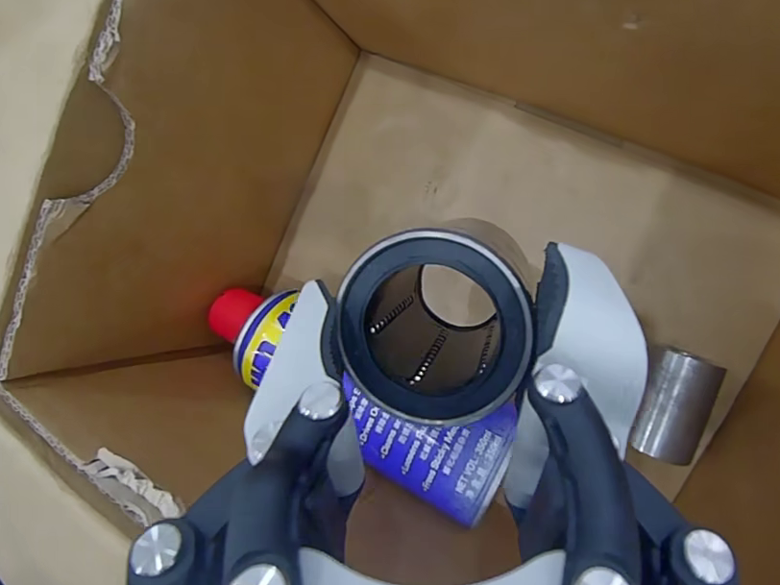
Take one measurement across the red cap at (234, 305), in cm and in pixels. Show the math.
Real size ≈ 3.2 cm
Endpoints: (215, 334), (246, 289)
Size in pixels = sqrt((246 - 215)^2 + (334 - 289)^2) = 55 px
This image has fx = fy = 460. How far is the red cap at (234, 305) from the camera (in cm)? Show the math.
Distance = focal length * real size / size in pixels = 460 * 3.2 / 55 = 26.8 cm
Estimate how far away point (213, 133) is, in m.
0.23
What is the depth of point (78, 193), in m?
0.18
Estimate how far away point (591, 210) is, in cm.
25.5
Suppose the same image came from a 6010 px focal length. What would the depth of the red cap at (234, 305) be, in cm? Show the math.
Distance = focal length * real size / size in pixels = 6010 * 3.2 / 55 = 349.7 cm
